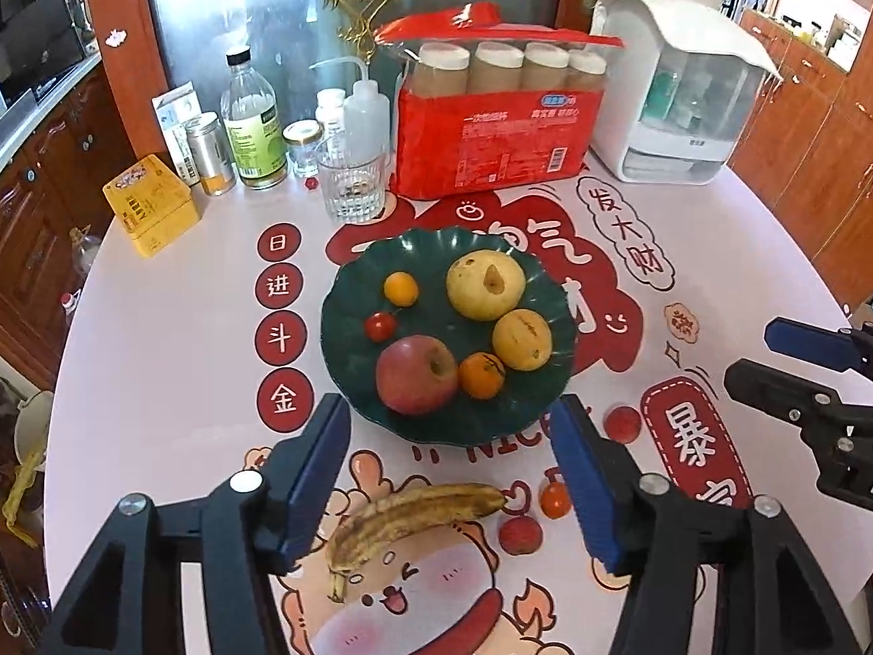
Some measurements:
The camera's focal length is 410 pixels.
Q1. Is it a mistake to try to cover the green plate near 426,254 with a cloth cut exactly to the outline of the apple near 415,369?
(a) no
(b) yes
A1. (b)

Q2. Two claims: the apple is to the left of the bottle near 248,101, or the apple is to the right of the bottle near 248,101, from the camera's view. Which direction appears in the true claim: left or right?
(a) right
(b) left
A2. (a)

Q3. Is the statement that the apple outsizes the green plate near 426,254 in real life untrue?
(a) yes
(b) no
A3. (a)

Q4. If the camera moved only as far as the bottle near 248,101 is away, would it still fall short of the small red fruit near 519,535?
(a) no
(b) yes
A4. (a)

